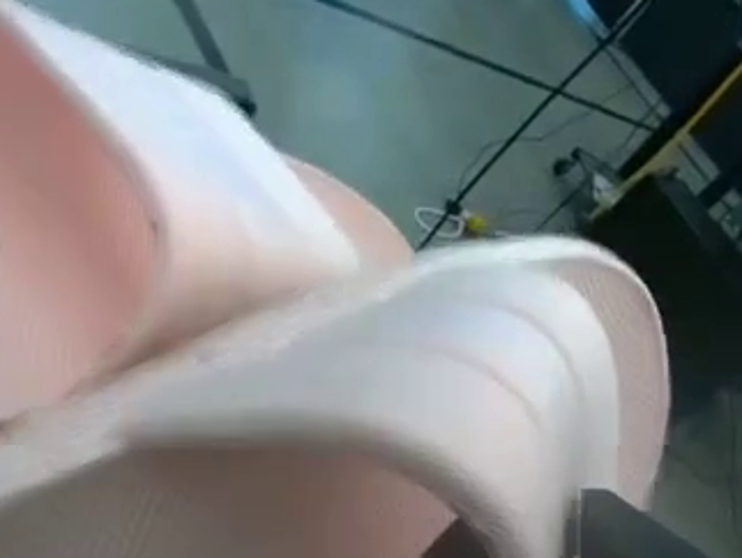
The range from the camera to the pink slide located at (x=162, y=538) is twelve centimetres.
The sideways correction needed to align the end effector with the pink slide located at (x=162, y=538) is six centimetres left.
To point straight at the pink slide located at (x=162, y=538), the robot's hand shifts in its camera picture down.
